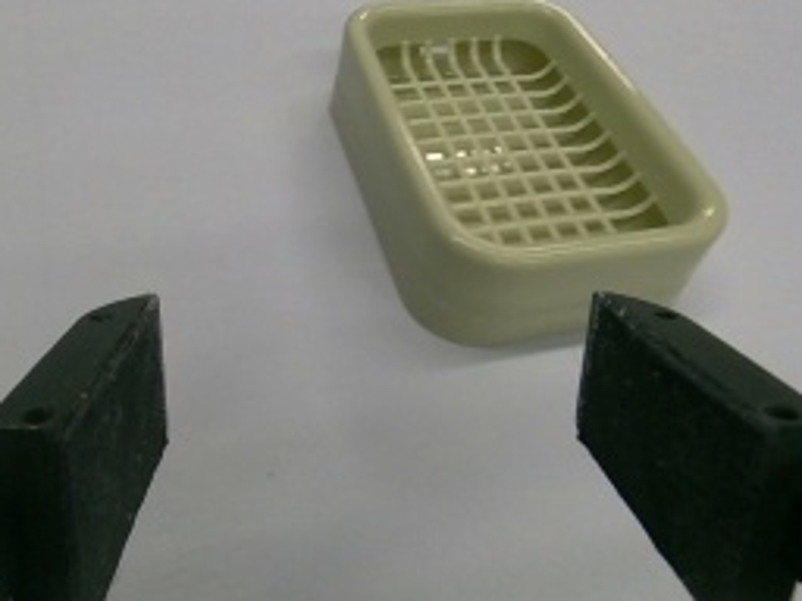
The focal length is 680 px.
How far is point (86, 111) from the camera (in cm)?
24.2
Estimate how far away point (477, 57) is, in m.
0.245
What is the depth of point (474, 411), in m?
0.176
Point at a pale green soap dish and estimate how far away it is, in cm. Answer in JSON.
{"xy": [540, 195], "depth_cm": 20.2}
